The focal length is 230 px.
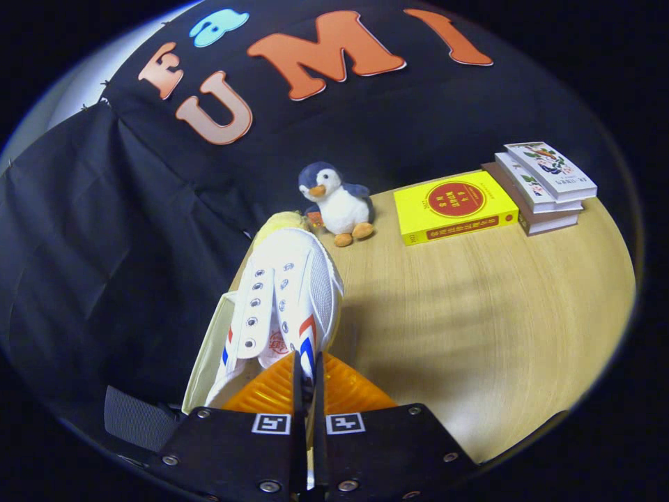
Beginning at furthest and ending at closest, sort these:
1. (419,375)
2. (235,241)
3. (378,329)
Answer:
(235,241) > (378,329) > (419,375)

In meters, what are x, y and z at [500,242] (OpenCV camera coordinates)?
(0.335, -0.023, 0.371)

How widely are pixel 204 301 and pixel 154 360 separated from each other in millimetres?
433

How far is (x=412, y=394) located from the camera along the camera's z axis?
264mm

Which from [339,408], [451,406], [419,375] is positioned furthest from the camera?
[419,375]

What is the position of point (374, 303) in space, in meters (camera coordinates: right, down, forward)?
(0.078, 0.114, 0.423)

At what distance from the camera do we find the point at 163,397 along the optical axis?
0.600 metres

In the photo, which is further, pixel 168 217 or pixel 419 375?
pixel 168 217

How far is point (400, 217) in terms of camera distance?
0.502 metres

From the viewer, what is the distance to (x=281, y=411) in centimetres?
6.9

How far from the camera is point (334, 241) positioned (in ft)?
1.909

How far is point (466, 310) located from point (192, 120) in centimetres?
110.4

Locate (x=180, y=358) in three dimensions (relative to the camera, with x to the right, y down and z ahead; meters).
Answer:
(-0.696, 0.570, 0.769)

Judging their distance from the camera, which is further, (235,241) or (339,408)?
(235,241)

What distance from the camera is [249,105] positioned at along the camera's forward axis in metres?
0.597

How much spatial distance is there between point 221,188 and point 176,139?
0.358m

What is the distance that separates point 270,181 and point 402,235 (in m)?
0.647

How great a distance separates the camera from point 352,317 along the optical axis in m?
0.421

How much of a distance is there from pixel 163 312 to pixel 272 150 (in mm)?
911

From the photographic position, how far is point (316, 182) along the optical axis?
503 millimetres

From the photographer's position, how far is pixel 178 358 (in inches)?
29.98

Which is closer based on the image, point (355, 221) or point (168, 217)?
point (355, 221)

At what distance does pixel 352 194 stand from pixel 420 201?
16.5 centimetres
